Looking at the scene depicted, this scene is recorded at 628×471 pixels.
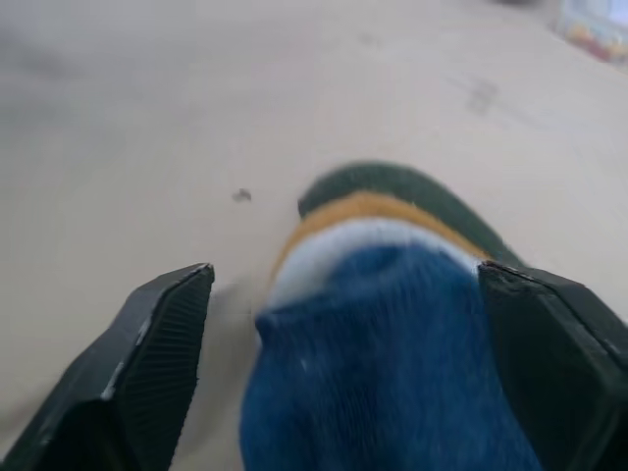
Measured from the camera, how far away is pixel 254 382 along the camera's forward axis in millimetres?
93

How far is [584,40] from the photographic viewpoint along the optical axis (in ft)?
1.215

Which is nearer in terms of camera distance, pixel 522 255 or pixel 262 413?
pixel 262 413

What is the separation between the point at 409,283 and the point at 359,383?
28mm

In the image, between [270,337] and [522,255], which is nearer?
[270,337]

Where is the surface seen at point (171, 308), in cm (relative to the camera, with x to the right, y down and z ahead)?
(-2.7, 1.4, 7.5)

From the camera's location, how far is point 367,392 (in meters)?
0.089

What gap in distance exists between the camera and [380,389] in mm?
89

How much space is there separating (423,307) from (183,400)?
0.195 ft

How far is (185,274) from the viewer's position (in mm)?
91

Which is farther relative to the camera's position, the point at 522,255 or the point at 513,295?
the point at 522,255

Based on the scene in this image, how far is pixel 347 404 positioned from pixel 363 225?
0.185 feet

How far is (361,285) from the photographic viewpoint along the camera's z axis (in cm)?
10.2

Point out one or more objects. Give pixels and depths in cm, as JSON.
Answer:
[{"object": "blue sock", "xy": [392, 334], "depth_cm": 9.4}]

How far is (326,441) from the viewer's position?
86 millimetres

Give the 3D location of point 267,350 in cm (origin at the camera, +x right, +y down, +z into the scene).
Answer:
(-1.0, 2.8, 9.5)

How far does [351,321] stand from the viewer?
3.79 inches
